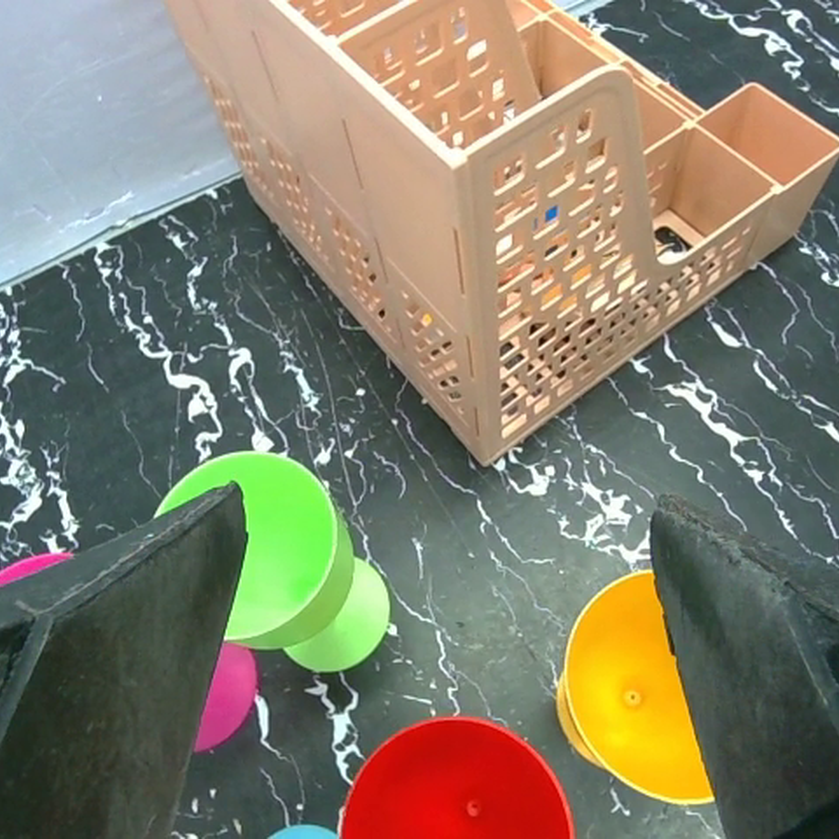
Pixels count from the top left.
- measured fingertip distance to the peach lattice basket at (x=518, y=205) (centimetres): 17.2
